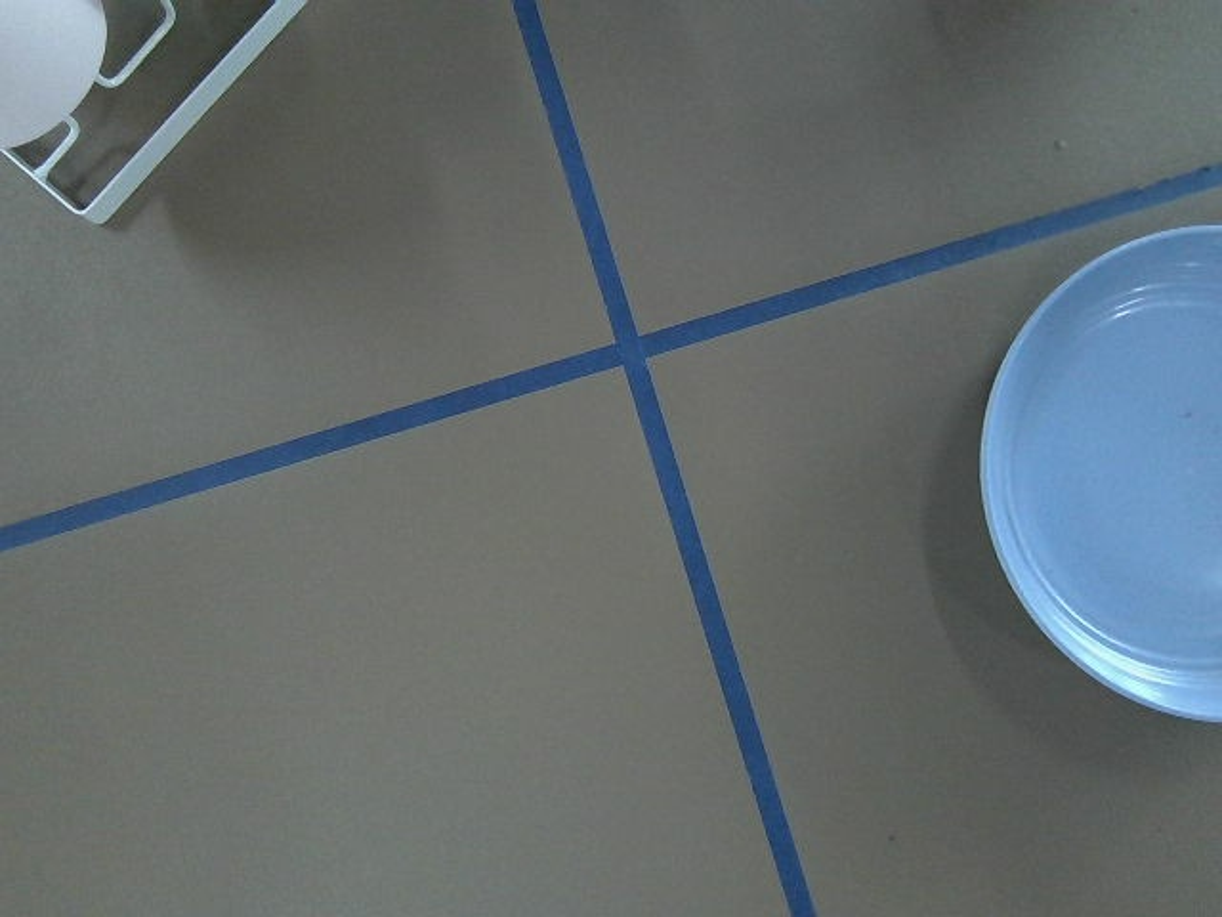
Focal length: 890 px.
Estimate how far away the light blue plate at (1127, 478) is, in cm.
35.8
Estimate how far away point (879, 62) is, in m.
0.388
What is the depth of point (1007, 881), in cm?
37.3
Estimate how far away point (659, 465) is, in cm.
37.9
